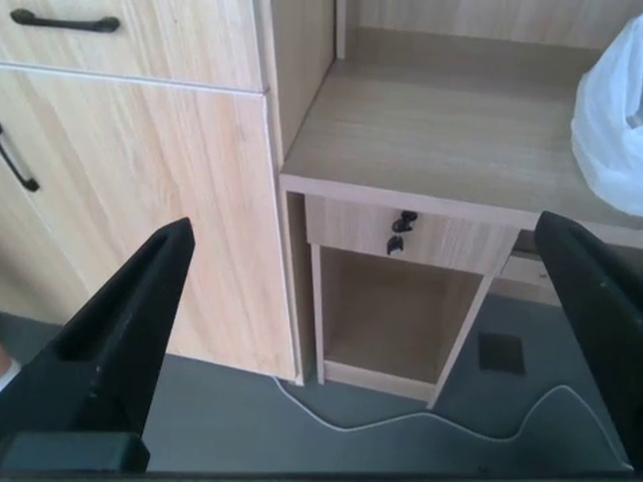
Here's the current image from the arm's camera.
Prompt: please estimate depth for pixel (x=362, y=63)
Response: About 75.2 centimeters.

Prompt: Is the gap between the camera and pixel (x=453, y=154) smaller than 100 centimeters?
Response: Yep.

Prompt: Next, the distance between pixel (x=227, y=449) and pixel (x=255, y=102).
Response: About 81.9 centimeters.

